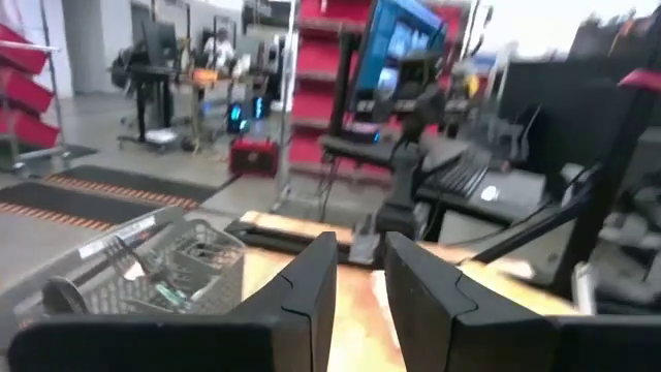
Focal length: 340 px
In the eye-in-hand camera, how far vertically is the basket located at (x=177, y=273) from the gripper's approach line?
21.4 cm down
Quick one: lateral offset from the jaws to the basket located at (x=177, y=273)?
23.0 cm to the left
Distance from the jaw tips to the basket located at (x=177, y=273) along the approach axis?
Approx. 30.2 cm
